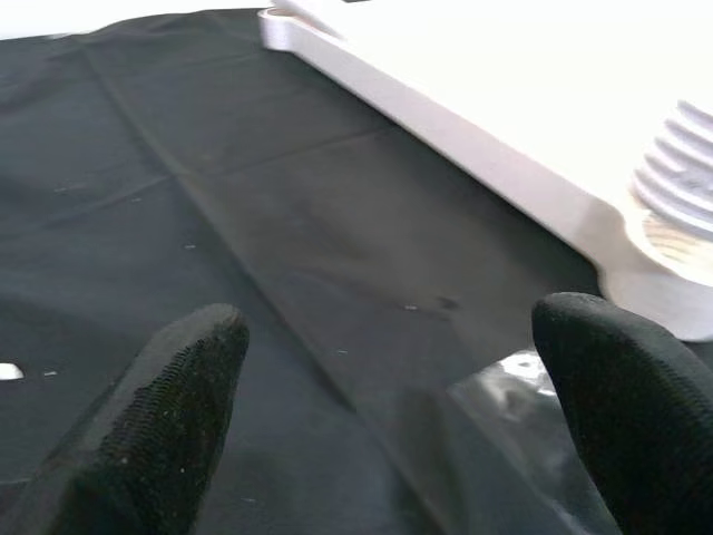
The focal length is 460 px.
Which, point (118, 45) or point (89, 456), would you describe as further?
point (118, 45)

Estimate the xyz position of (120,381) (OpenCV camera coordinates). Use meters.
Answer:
(-0.035, 0.017, 0.066)

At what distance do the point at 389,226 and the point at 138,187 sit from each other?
153 mm

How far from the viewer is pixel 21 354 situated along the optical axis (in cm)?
18.0

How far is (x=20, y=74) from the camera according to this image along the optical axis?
1.241ft

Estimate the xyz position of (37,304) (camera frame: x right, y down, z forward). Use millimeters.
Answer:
(-142, 16, 200)

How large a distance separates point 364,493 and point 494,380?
69 mm

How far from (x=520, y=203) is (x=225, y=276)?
174 mm

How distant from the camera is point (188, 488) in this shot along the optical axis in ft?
0.228

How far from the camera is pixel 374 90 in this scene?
0.366 metres

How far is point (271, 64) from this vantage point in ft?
1.423

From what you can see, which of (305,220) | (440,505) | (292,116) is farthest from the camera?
(292,116)

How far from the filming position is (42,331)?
18.9 centimetres

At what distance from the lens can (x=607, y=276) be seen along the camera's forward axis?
0.222 metres

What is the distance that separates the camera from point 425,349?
193 mm

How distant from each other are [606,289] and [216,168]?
0.237 metres

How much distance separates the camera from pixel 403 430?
0.164m

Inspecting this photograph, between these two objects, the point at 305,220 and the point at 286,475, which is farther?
the point at 305,220

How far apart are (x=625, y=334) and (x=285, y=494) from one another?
11.6cm

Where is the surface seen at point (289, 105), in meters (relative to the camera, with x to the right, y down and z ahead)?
(-0.056, -0.132, 0.367)

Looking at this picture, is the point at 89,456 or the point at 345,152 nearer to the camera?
the point at 89,456

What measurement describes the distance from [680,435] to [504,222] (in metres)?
0.211

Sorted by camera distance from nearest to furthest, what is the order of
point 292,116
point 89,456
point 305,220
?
1. point 89,456
2. point 305,220
3. point 292,116
